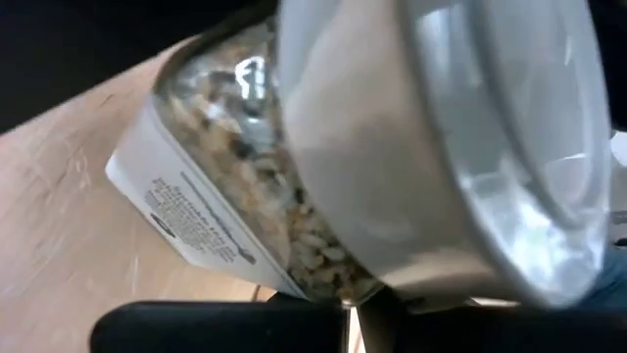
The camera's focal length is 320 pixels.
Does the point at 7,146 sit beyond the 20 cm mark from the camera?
No

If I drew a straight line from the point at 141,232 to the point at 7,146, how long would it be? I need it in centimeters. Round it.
About 5 cm

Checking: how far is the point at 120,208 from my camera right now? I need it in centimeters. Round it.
About 11 cm

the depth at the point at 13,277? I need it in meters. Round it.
About 0.10 m

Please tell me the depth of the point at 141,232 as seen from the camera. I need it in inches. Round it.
About 5 in

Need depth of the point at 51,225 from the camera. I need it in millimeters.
About 103 mm

